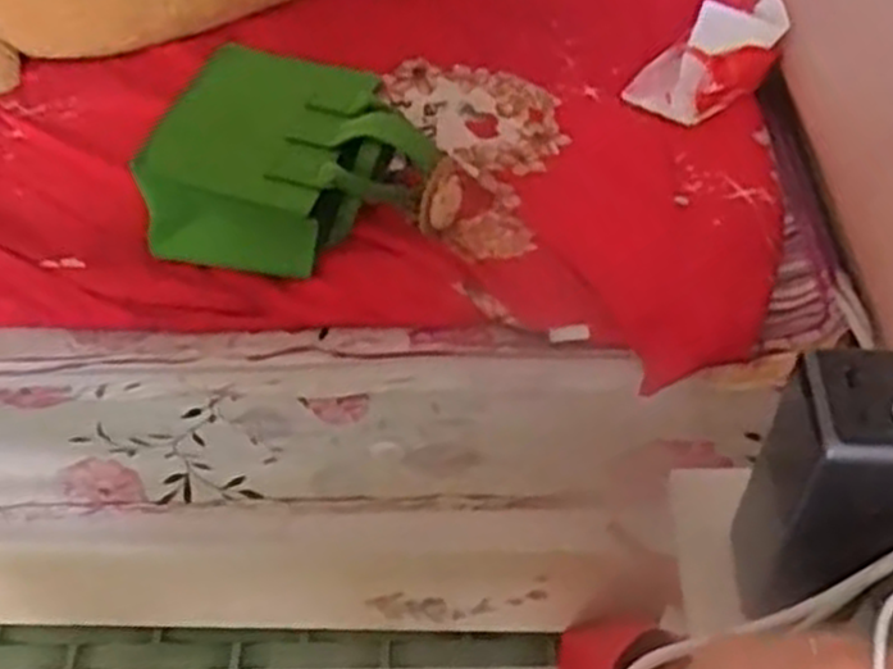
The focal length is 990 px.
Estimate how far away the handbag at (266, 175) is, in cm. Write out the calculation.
Endpoints: (131, 162), (437, 162)
Real size ≈ 29.8 cm
Size in pixels = 437 - 131 = 306 px
Distance = focal length · real size / size in pixels = 990 · 29.8 / 306 = 96.4 cm
